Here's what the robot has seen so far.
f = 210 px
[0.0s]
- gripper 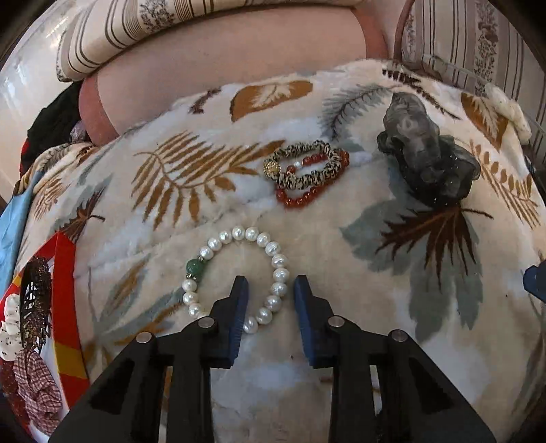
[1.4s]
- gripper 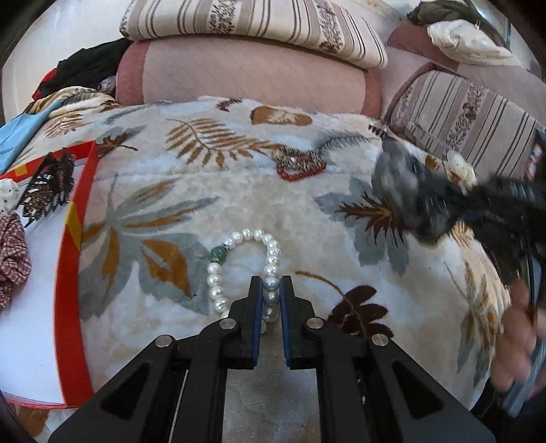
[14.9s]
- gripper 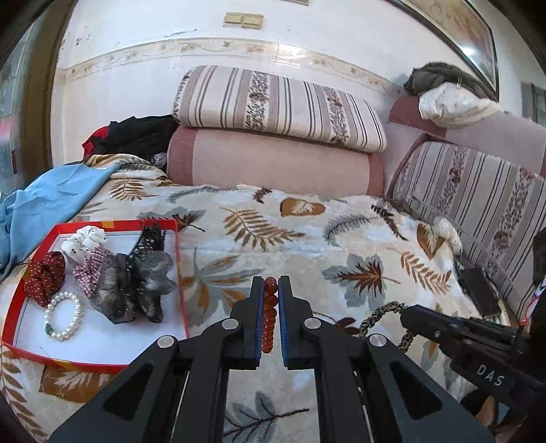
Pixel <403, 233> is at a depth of 51.5cm.
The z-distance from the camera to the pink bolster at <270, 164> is 65.2cm.
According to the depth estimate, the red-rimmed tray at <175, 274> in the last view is 26.4cm from the camera.
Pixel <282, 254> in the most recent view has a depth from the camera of 36.3cm.
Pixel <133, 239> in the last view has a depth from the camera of 30.6cm.
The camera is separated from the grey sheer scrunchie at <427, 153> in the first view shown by 9.7cm.
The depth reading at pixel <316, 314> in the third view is 25.9cm.
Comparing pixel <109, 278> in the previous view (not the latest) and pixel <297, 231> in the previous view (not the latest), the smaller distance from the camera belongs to pixel <109, 278> in the previous view (not the latest).
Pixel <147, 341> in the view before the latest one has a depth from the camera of 9.2cm.
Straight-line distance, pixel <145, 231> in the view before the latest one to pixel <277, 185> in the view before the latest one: 13.7cm.
